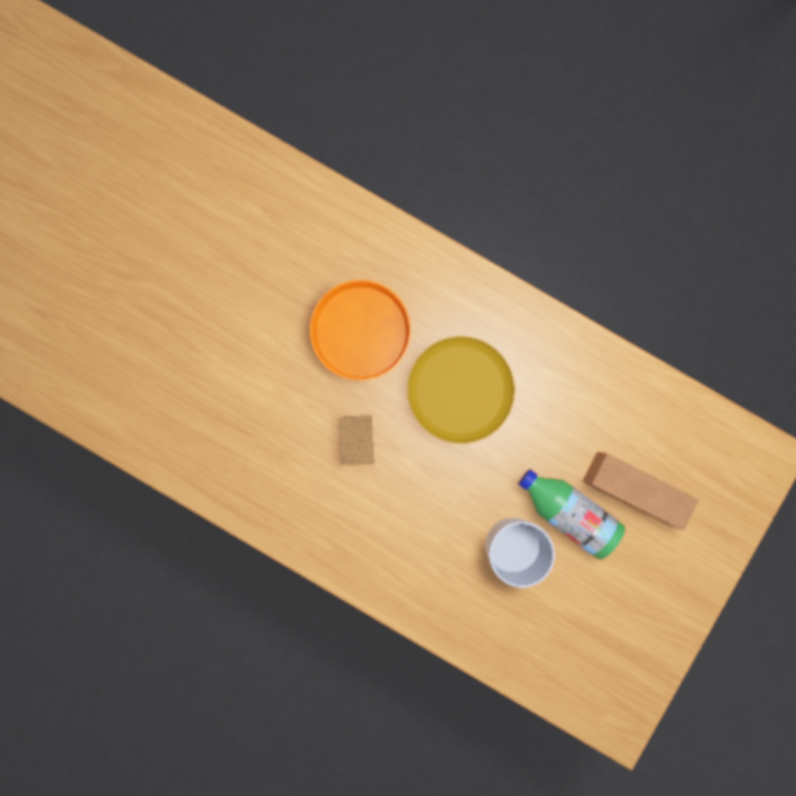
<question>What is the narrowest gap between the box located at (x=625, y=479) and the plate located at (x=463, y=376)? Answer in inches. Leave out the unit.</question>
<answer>6</answer>
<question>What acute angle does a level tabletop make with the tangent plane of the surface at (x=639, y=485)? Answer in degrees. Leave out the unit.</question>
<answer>0</answer>
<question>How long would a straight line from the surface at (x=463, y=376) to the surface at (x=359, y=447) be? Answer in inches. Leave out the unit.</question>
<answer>7</answer>
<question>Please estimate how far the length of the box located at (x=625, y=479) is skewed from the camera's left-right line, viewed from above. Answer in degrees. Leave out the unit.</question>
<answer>27</answer>
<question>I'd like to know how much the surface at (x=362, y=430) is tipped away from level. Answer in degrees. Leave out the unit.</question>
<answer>0</answer>
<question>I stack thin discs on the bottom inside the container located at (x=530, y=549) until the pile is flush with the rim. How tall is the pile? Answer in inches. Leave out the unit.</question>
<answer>3</answer>
